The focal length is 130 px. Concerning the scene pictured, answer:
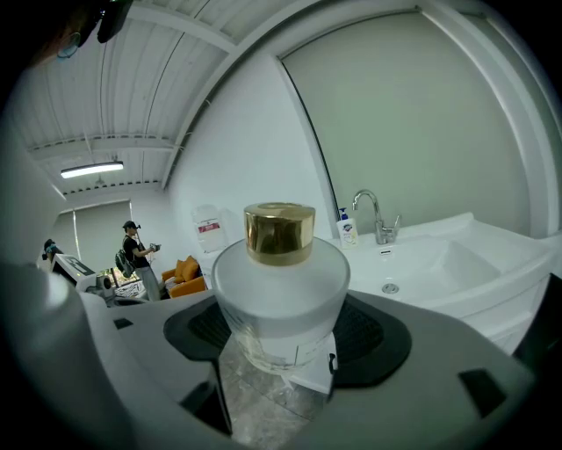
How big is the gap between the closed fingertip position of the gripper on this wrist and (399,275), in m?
0.629

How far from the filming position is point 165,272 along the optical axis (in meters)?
2.314

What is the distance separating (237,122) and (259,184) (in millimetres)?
705

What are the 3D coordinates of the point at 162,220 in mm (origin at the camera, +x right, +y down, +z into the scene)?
(-3299, -101, 2888)

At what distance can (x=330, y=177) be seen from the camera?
84.1 centimetres

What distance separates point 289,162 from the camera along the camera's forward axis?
2.683 feet

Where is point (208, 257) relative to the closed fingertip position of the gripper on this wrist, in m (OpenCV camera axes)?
(-0.693, 0.269, 1.031)

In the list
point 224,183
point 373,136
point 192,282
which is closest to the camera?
point 373,136

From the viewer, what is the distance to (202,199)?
1641mm

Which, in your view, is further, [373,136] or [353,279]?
[373,136]

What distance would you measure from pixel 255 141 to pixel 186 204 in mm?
1947

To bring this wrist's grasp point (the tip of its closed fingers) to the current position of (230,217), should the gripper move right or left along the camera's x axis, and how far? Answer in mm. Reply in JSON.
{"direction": "left", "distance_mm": 524}

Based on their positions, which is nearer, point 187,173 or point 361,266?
point 361,266

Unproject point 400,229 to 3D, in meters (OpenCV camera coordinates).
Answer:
(0.589, 0.030, 0.533)

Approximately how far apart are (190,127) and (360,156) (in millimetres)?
2529

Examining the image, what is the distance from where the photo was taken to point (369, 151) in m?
0.673

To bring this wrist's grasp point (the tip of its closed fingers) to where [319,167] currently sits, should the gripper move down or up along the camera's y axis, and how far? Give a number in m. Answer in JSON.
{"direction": "up", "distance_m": 0.407}

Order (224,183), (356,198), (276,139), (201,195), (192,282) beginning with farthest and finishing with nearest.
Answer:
(201,195) > (192,282) > (224,183) > (276,139) > (356,198)

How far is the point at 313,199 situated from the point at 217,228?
99.0 centimetres

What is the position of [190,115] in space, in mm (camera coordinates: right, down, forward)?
(-1287, -1520, 1325)

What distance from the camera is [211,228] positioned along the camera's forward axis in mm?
1196

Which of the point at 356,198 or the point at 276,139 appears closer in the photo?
the point at 356,198

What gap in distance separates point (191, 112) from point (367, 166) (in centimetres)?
220.7

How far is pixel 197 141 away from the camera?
1.588 metres

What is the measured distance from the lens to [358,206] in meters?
0.763

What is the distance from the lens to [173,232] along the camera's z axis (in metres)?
3.053

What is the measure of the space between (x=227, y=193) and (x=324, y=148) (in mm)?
970
